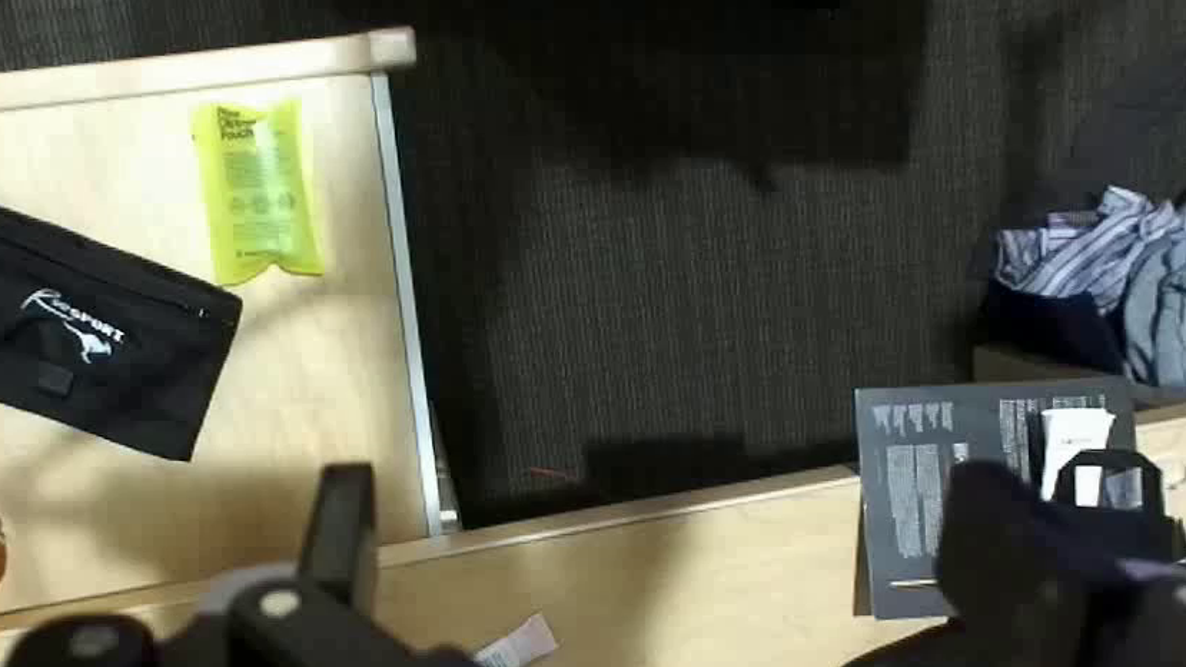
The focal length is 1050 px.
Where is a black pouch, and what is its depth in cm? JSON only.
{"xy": [52, 324], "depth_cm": 57.1}
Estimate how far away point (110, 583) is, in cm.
62.3
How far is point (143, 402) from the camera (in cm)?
58.7
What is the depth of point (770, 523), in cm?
58.5
